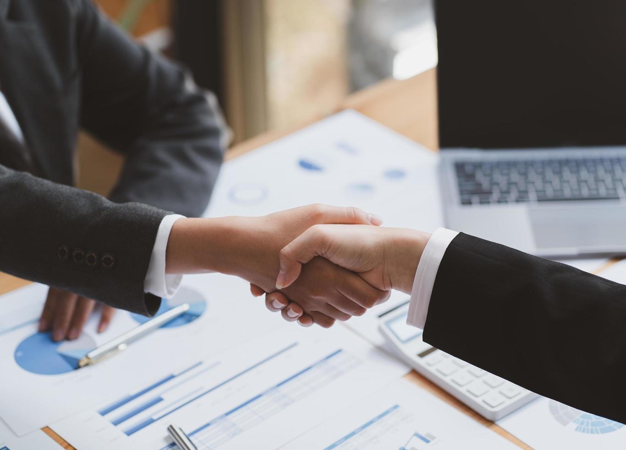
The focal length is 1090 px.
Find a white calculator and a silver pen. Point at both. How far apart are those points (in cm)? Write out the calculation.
White calculator: at (451, 369), depth ≈ 95.8 cm
Silver pen: at (130, 336), depth ≈ 100.6 cm
Offset in the image plane ≈ 29.1 cm
Depth offset = 100.6 - 95.8 = 4.8 cm
Straight-line distance = √(offset in the image plane² + depth offset²) = √(29.1² + 4.8²) = 29.5 cm
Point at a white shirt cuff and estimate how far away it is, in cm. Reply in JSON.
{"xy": [427, 276], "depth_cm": 92.6}
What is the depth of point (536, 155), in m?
1.201
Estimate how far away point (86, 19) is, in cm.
127.1
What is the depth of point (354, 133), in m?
1.340
